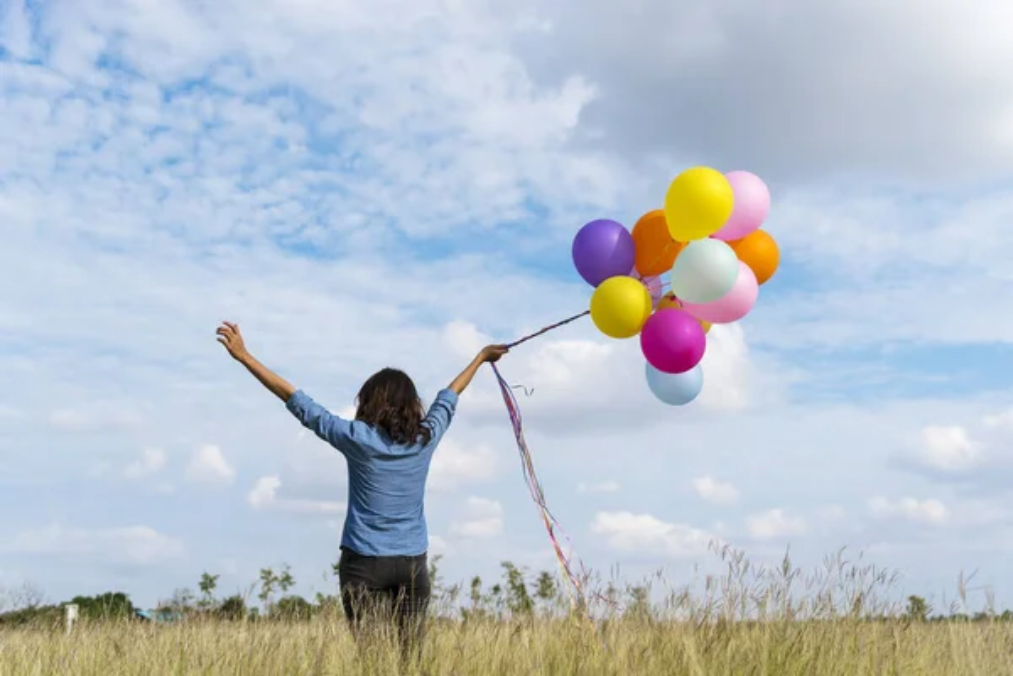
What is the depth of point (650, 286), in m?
6.629
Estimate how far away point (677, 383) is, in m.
6.666
